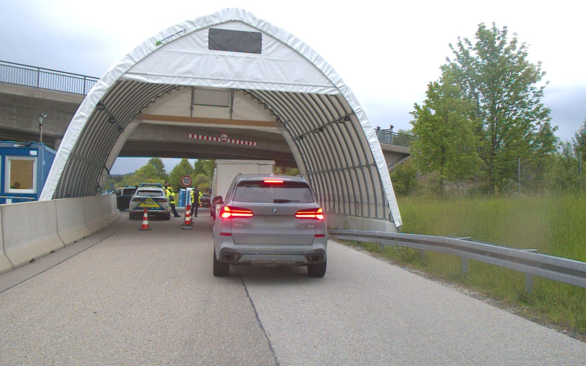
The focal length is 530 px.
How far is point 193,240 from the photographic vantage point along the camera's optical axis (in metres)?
15.5

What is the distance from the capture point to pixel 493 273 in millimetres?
9635

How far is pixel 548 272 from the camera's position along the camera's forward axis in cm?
716

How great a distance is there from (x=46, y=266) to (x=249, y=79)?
8150 millimetres

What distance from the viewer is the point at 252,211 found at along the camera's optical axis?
856 centimetres

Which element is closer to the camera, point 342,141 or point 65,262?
point 65,262

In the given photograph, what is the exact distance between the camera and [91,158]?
795 inches

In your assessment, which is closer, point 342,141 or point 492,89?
point 342,141

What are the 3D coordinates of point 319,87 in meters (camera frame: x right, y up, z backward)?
(0.82, 2.82, -16.56)

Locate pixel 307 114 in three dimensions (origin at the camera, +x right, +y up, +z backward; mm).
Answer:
(588, 2738, -22333)

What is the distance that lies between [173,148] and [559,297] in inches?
1469

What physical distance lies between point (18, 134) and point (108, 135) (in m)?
17.3

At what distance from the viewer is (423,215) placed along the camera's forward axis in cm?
1729

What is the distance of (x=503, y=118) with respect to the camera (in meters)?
30.5

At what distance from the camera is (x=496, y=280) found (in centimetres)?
854

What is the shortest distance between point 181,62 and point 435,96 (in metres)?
15.9

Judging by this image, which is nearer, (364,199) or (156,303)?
(156,303)

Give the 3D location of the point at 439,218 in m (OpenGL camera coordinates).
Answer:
(4.66, -1.08, -16.88)

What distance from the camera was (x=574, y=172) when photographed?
19424 millimetres

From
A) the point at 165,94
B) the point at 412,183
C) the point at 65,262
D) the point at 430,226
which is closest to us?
the point at 65,262

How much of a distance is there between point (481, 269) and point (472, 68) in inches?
926

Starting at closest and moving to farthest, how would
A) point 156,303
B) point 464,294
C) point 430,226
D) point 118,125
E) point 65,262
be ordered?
1. point 156,303
2. point 464,294
3. point 65,262
4. point 430,226
5. point 118,125

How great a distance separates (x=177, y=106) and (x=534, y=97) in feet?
68.8
